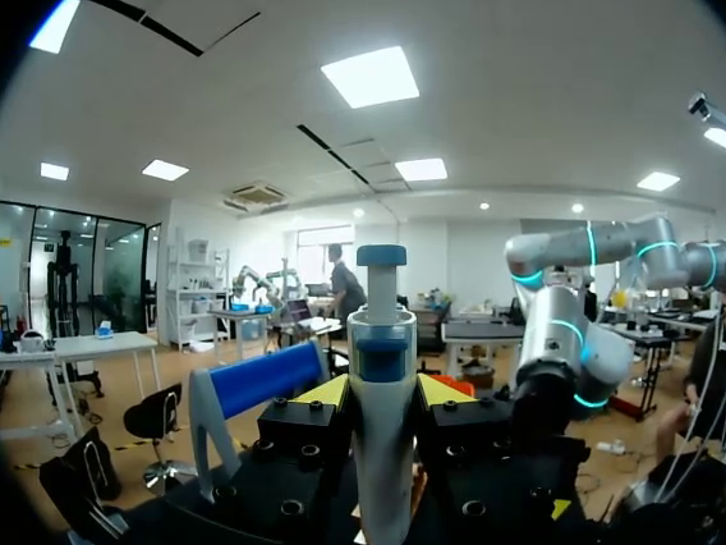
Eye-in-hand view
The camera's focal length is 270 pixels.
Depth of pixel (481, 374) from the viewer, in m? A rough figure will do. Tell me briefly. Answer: Maybe 2.3 m.
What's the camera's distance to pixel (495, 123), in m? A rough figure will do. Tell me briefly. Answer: Depth: 2.1 m.
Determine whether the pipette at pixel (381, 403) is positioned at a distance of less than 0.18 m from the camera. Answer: yep
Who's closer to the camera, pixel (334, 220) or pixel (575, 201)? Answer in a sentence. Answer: Pixel (575, 201) is closer.
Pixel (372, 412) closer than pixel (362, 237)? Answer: yep
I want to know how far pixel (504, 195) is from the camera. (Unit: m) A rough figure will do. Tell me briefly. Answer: Somewhere near 3.7 m.
